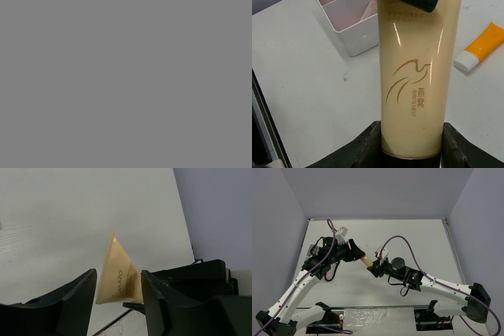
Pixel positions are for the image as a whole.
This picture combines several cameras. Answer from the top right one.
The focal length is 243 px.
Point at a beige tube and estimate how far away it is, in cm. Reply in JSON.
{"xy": [413, 69], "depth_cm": 11.1}
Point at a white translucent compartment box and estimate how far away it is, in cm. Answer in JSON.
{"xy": [342, 5], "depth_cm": 40.4}
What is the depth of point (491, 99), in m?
0.381
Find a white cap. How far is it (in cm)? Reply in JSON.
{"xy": [466, 61], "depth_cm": 39.9}
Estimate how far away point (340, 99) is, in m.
0.409
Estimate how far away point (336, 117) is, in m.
0.393
